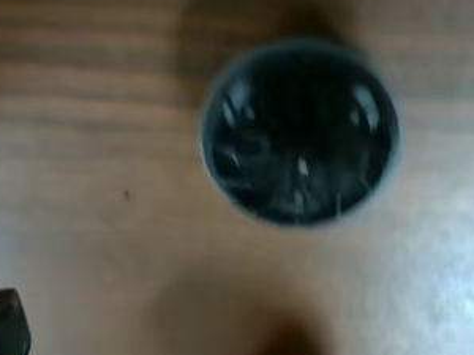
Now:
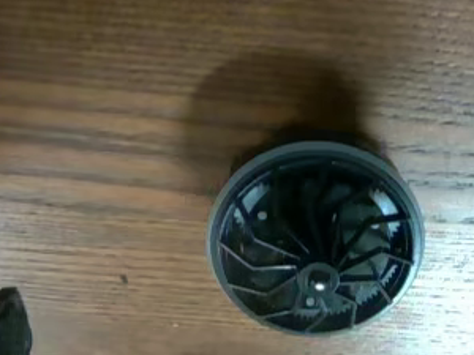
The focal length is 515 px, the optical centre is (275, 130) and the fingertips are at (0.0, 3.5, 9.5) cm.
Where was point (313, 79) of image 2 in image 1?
out of view
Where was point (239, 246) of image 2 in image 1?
[230, 145]
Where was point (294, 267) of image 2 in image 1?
[281, 158]
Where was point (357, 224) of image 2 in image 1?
[337, 118]
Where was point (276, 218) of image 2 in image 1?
[263, 117]
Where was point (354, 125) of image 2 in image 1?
[334, 31]
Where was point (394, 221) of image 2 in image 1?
[372, 114]
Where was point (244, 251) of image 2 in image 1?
[234, 149]
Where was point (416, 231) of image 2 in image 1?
[394, 123]
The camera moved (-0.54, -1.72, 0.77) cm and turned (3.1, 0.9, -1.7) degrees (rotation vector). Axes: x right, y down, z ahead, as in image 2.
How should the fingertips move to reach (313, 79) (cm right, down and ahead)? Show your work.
Same point in image 1: out of view, so can't triangulate
Estimated depth ≈ 13.4 cm
Right of the camera = (x - centre x) * depth / focal length = (313 - 275) * 13.4 / 515 = 1.0 cm
Down from the camera = (y - centre y) * depth / focal length = (79 - 130) * 13.4 / 515 = -1.3 cm
From the fingertips = (right, down, depth) - fingertips = (1.0, -1.3, 13.4) - (0.0, 3.5, 9.5) = (1.0, -4.8, 3.9) cm
Would the fingertips close on that exact spot? no
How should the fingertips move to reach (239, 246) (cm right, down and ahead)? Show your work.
Same point in image 1: (230, 145)
Lens distortion: small
With the camera's turn undone = (230, 145) rotated by (-3.1, -0.9, 1.7) degrees = (221, 172)
Shift in y = 172 - 246 = -74 px
Pixels from centre = 172 - 130 = 42 px
Depth = (focal length * move down - pixels from centre * move ahead) / shift = (515 * (-1.72) - 42 * 0.77) / (-74) = (-885.8 - 32.34) / (-74) = -918.14 / (-74) = 12.4 cm
Right of the camera = (x - centre x) * depth / focal length = (239 - 275) * 12.4 / 515 = -0.9 cm
Down from the camera = (y - centre y) * depth / focal length = (246 - 130) * 12.4 / 515 = 2.8 cm
From the fingertips = (right, down, depth) - fingertips = (-0.9, 2.8, 12.4) - (0.0, 3.5, 9.5) = (-0.9, -0.7, 2.9) cm
Would the fingertips close on that exact spot? no
